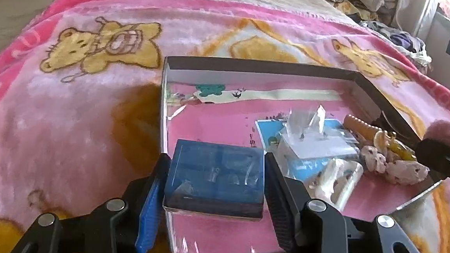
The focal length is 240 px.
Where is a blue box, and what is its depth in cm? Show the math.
Pixel: (215, 181)
Opposite edges: (167, 174), (264, 184)
Size in the image = √((264 - 167)² + (184 - 174)²) = 98 px
Real size ≈ 4.1 cm
Distance = focal length · real size / size in the image = 240 · 4.1 / 98 = 10.0 cm
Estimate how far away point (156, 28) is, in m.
0.416
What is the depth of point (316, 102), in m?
0.311
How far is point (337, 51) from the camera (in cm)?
48.7
